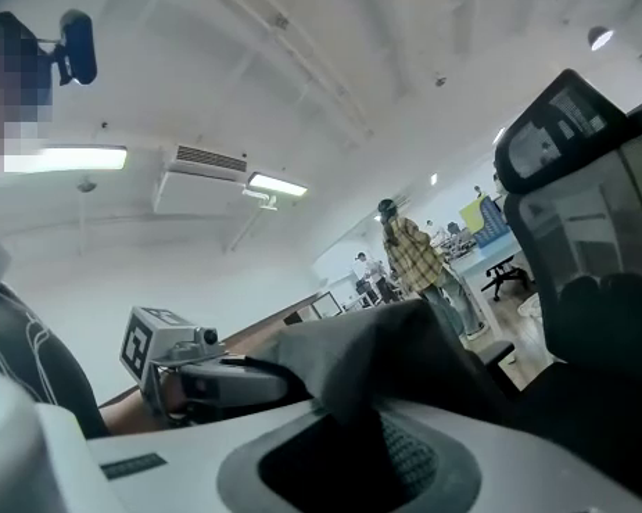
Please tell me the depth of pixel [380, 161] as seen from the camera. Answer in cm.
376.6 cm.
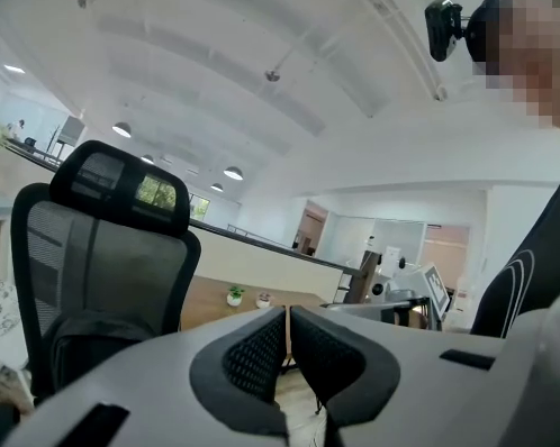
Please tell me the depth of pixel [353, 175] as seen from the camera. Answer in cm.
241.6 cm.
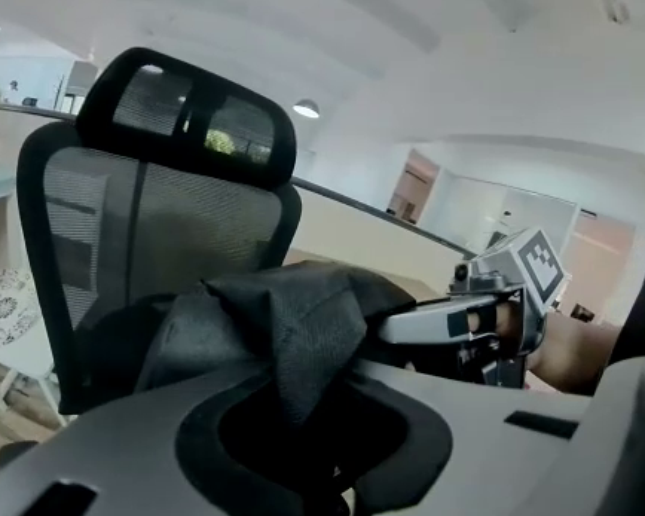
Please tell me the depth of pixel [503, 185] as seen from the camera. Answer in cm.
314.4 cm.
